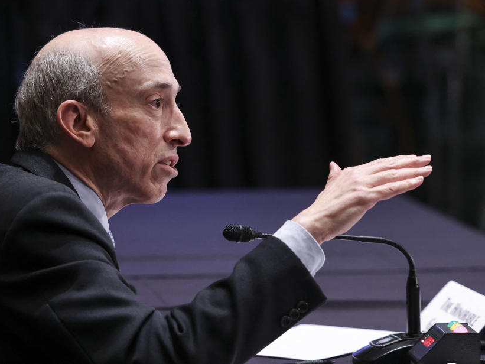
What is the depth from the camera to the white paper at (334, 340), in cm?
498.5
